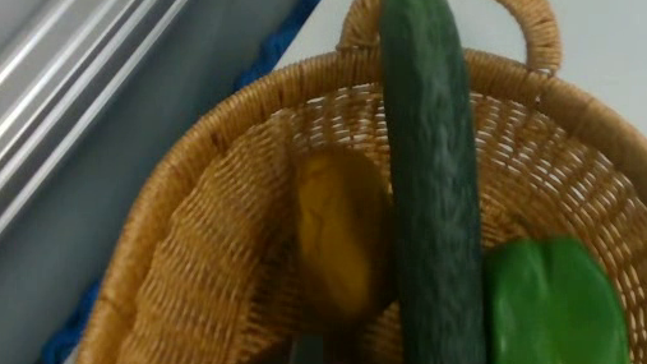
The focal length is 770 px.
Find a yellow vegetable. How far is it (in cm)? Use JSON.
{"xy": [340, 238], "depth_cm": 35.4}
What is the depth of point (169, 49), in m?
0.673
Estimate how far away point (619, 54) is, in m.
0.501
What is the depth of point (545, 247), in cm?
35.0
